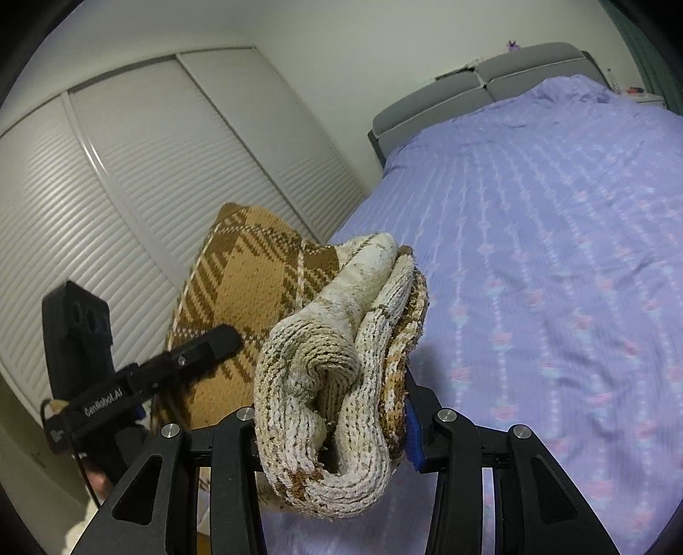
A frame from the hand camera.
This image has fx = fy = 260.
Question: Okay, the surface at (x=560, y=267) versus the surface at (x=293, y=165): which one's closer to the camera?
Answer: The surface at (x=560, y=267) is closer.

Question: The surface at (x=549, y=382) and the surface at (x=130, y=337): how much farther off is the second one? In millimetres, please.
Answer: By about 567 millimetres.

Question: How much farther off is the surface at (x=309, y=140) than the surface at (x=425, y=393)? In millimetres, please.
Answer: Depth difference is 1752 millimetres.

Question: Has the surface at (x=467, y=172) got more than 300 millimetres of space between it and the camera? Return a boolean.
Answer: True

Question: What distance separates the surface at (x=293, y=165) from the surface at (x=549, y=382)? In millimetres, please.
Answer: About 1879 millimetres, straight-line.

